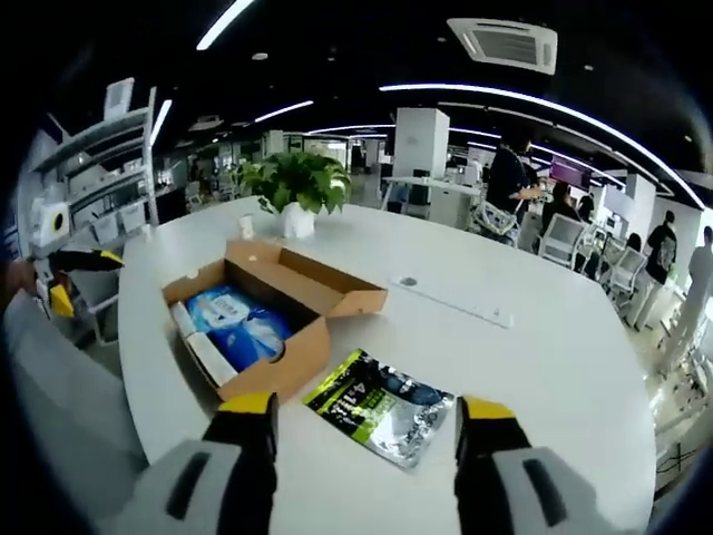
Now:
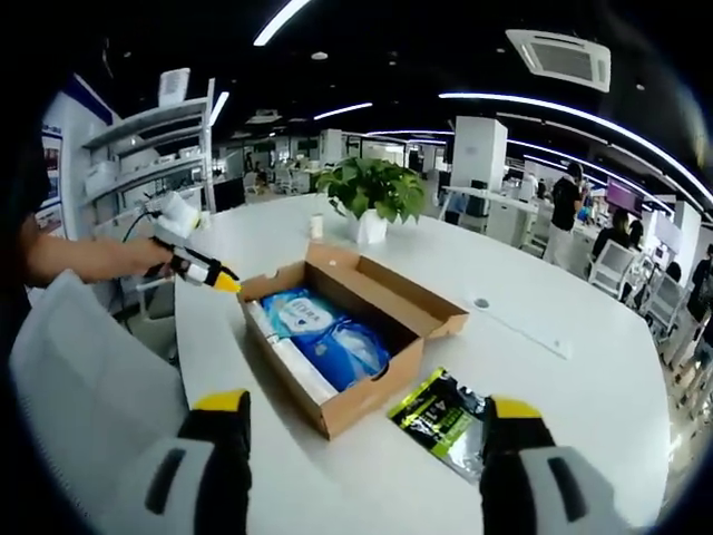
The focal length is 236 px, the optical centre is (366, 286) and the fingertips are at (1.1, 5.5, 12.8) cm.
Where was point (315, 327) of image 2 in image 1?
[233, 320]
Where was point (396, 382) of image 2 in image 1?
[304, 366]
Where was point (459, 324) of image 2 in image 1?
[376, 302]
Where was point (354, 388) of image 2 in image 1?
[251, 370]
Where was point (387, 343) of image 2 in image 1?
[295, 327]
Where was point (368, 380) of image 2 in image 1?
[266, 362]
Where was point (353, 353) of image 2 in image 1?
[259, 340]
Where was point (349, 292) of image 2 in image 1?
[261, 283]
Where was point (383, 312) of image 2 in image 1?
[290, 298]
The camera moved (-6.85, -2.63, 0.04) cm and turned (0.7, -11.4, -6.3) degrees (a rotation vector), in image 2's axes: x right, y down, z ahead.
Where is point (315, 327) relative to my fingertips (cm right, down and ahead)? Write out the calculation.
In image 1: (233, 320)
Lens distortion: too large to triangulate
Depth ≈ 37.0 cm
Right of the camera ≈ -8.1 cm
Down from the camera ≈ 6.6 cm
Offset = (right, down, depth) - fingertips = (-8.1, 6.6, 37.0) - (1.1, 5.5, 12.8) = (-9.2, 1.1, 24.2) cm
Would closing now pinch that exact spot? no
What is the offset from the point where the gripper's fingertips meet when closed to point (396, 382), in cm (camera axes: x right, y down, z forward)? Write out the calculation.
In image 1: (304, 366)
Lens distortion: too large to triangulate
Depth ≈ 27.6 cm
Right of the camera ≈ 3.7 cm
Down from the camera ≈ 12.1 cm
Offset = (right, down, depth) - fingertips = (3.7, 12.1, 27.6) - (1.1, 5.5, 12.8) = (2.6, 6.6, 14.8) cm
Would closing now pinch that exact spot? no
